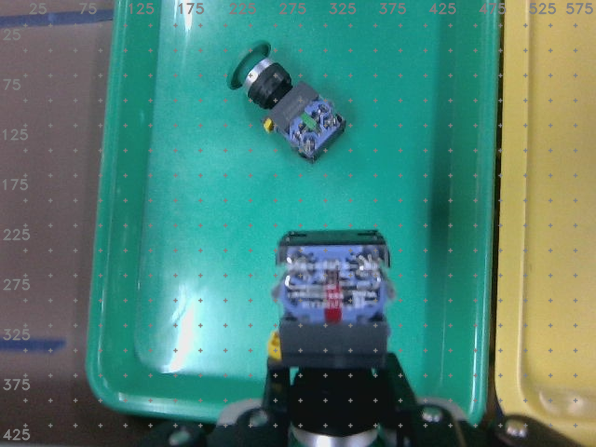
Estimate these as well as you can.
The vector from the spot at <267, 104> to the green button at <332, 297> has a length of 17.5 centimeters.
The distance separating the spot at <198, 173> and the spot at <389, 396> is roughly 21.7 centimeters.
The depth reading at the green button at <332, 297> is 13.8 centimeters.
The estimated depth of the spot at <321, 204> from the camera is 29.4 centimeters.
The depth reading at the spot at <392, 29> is 29.6 centimeters.
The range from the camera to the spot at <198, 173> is 30.2 centimeters.
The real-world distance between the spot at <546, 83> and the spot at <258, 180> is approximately 20.1 centimeters.
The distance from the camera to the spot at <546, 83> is 28.3 centimeters.
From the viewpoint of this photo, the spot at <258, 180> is 29.8 centimeters away.
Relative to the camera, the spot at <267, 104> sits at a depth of 27.8 centimeters.
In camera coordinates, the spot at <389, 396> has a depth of 12.9 centimeters.
